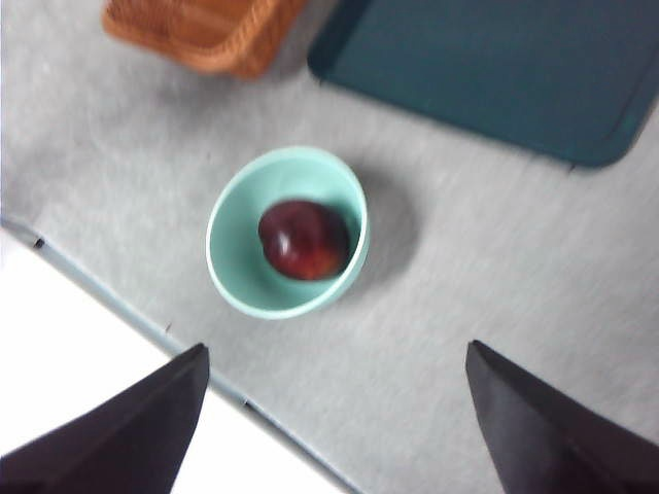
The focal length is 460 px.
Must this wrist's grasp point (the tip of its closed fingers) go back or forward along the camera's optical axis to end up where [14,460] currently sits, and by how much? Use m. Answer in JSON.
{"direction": "back", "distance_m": 0.051}

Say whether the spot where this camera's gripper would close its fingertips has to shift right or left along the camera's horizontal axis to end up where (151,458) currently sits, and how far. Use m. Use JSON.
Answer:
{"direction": "left", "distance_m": 0.038}

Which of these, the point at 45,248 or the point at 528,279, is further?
the point at 45,248

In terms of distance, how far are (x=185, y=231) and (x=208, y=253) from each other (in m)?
0.113

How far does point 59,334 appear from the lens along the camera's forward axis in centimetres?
42.6

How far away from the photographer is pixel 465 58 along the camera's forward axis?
0.361m

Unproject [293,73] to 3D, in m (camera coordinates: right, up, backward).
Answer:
(-0.040, 0.156, -0.423)

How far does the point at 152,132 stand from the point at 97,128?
0.078m

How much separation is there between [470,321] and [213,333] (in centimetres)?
19.9

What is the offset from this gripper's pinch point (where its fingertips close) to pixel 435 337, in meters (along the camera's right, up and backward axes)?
(0.064, -0.032, -0.188)

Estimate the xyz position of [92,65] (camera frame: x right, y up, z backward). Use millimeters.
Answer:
(-279, 205, -530)

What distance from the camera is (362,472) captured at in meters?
0.302

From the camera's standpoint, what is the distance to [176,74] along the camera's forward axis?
0.476m

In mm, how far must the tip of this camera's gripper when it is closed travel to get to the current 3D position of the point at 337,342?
215

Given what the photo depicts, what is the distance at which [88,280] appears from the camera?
43.8cm

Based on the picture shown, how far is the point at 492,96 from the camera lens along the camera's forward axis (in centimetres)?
34.4

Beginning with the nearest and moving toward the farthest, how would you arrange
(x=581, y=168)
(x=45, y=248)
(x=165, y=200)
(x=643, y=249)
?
(x=643, y=249) → (x=581, y=168) → (x=165, y=200) → (x=45, y=248)

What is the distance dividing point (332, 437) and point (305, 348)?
64 millimetres

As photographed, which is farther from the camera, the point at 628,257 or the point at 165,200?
the point at 165,200

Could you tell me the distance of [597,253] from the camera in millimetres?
292

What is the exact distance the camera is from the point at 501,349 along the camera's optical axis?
0.295 metres

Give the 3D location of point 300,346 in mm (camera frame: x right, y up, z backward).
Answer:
(-28, -75, -344)

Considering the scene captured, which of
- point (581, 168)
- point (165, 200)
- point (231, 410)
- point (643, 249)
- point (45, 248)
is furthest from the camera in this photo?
point (45, 248)

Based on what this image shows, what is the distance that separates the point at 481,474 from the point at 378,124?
0.260 metres

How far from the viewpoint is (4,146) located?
54.2cm

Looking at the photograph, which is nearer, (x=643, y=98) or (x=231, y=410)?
(x=643, y=98)

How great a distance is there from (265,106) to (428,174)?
0.559 ft
